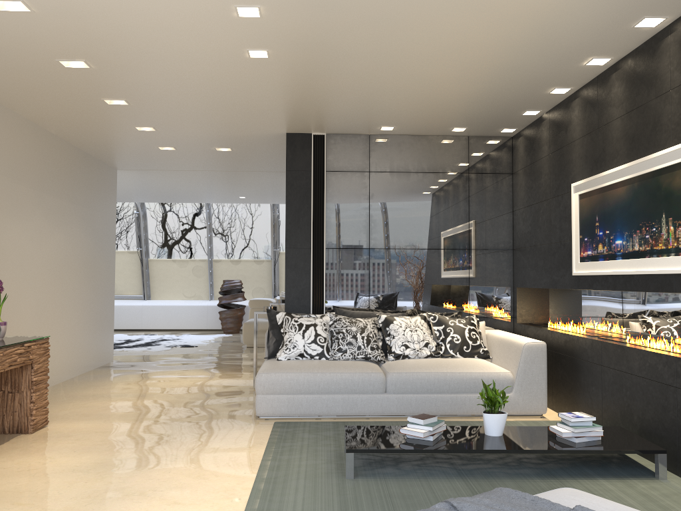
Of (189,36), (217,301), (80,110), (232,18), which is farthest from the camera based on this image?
(217,301)

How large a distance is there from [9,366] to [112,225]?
4.71 meters

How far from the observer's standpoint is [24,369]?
185 inches

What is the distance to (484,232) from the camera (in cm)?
675

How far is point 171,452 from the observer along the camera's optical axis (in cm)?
420

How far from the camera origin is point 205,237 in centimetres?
1426

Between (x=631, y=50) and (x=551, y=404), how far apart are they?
10.6 feet

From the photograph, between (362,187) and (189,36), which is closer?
(189,36)

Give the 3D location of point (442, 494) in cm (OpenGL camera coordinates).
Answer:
(58, -137, -337)

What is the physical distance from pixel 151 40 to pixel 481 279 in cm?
430

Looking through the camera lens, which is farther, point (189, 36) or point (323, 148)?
point (323, 148)

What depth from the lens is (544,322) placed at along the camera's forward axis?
21.8 feet

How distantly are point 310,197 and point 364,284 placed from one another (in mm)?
1158

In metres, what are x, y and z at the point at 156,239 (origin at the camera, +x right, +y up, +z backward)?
(-4.43, 0.39, -14.22)

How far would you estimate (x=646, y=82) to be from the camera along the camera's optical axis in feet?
13.4

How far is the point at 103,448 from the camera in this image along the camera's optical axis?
170 inches

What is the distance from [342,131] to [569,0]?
338cm

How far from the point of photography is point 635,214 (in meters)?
4.20

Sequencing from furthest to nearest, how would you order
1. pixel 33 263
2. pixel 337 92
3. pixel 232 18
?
1. pixel 33 263
2. pixel 337 92
3. pixel 232 18

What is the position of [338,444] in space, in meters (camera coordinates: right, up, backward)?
(-0.02, -1.40, -4.38)

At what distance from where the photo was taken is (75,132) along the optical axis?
22.0 ft

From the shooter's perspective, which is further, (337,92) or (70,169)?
(70,169)

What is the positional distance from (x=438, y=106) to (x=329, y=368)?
8.81 ft
